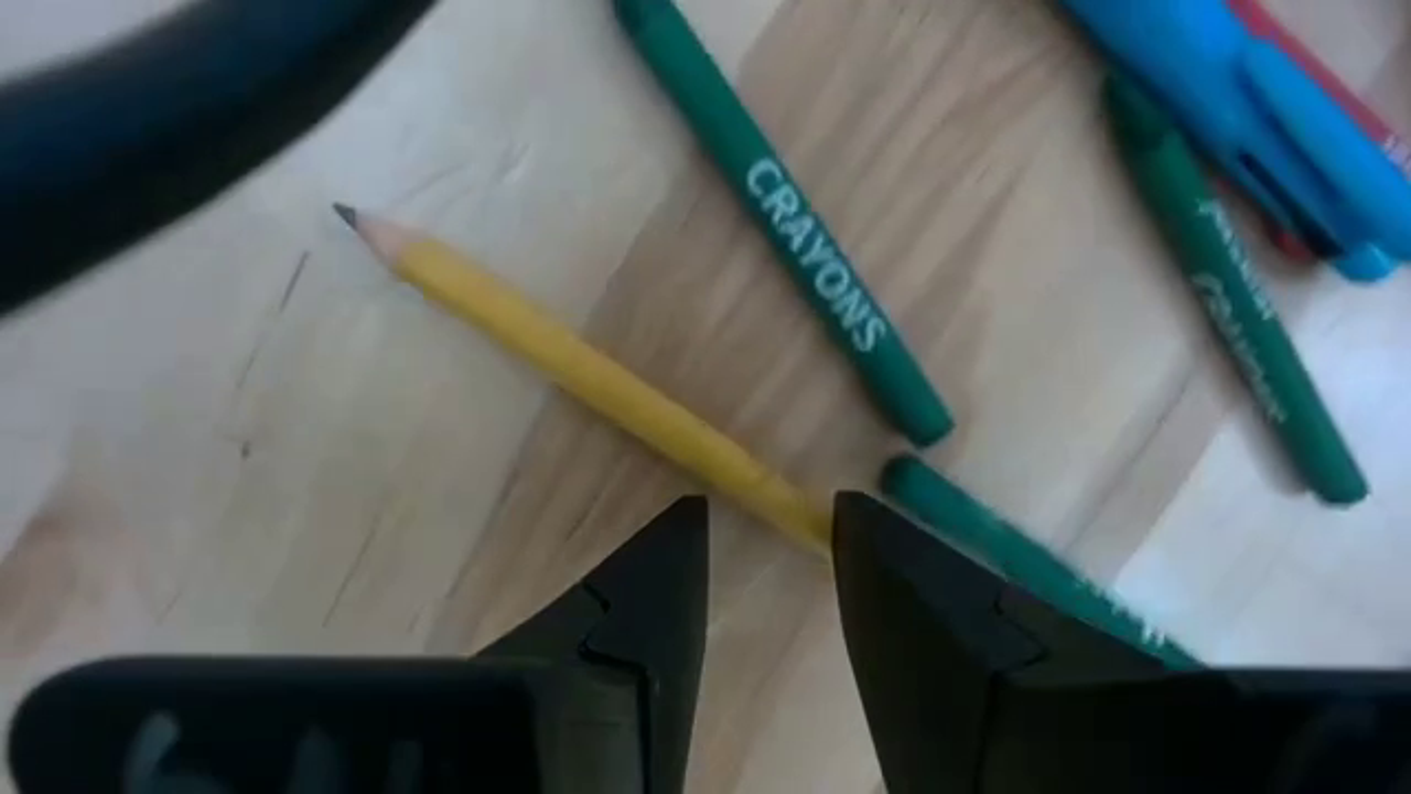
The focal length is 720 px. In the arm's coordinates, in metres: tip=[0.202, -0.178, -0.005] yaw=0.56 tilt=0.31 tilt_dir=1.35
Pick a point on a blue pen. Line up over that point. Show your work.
Blue pen: at (1262, 117)
Spot straight below the gripper: (769, 522)
Gap right in the image ≈ 0.075 m
Gap up in the image ≈ 0.063 m
Image right, in the arm's axes = (cos(yaw), sin(yaw)) = (cos(0.56), sin(0.56)) = (0.847, 0.531)
Image up, in the arm's axes = (-sin(yaw), cos(yaw)) = (-0.531, 0.847)
Move = gap right * image right + gap up * image up = 0.075 * (0.847, 0.531) + 0.063 * (-0.531, 0.847) = (0.030, 0.093) m
Target = tip + move = (0.202, -0.178) + (0.030, 0.093) = (0.232, -0.085) m
Length of the move = sqrt(0.030^2 + 0.093^2) = 0.098 m
Lined up before the move (within 0.02 m)? 0.098 >= 0.02, so no
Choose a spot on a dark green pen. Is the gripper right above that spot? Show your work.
Dark green pen: at (865, 334)
Spot straight below the gripper: (769, 522)
Gap right in the image ≈ 0.014 m
Gap up in the image ≈ 0.029 m
Image right, in the arm's axes = (cos(yaw), sin(yaw)) = (cos(0.56), sin(0.56)) = (0.847, 0.531)
Image up, in the arm's axes = (-sin(yaw), cos(yaw)) = (-0.531, 0.847)
Move = gap right * image right + gap up * image up = 0.014 * (0.847, 0.531) + 0.029 * (-0.531, 0.847) = (-0.004, 0.032) m
Target = tip + move = (0.202, -0.178) + (-0.004, 0.032) = (0.198, -0.146) m
Length of the move = sqrt((-0.004)^2 + 0.032^2) = 0.032 m
Lined up (within 0.02 m)? 0.032 >= 0.02, so no
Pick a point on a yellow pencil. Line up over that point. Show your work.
Yellow pencil: at (448, 276)
Spot straight below the gripper: (769, 522)
Gap right in the image ≈ -0.047 m
Gap up in the image ≈ 0.038 m
Image right, in the arm's axes = (cos(yaw), sin(yaw)) = (cos(0.56), sin(0.56)) = (0.847, 0.531)
Image up, in the arm's axes = (-sin(yaw), cos(yaw)) = (-0.531, 0.847)
Move = gap right * image right + gap up * image up = -0.047 * (0.847, 0.531) + 0.038 * (-0.531, 0.847) = (-0.060, 0.007) m
Target = tip + move = (0.202, -0.178) + (-0.060, 0.007) = (0.142, -0.171) m
Length of the move = sqrt((-0.060)^2 + 0.007^2) = 0.060 m
Lined up before the move (within 0.02 m)? 0.060 >= 0.02, so no
